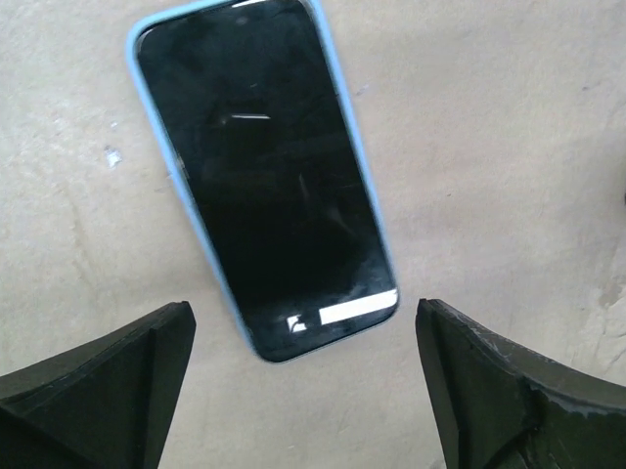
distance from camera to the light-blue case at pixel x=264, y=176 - 6.7 inches
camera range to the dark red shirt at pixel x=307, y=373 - no dark red shirt visible
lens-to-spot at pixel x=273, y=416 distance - 8.5 inches
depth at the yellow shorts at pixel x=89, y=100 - yellow shorts not found
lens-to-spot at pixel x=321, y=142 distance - 6.8 inches
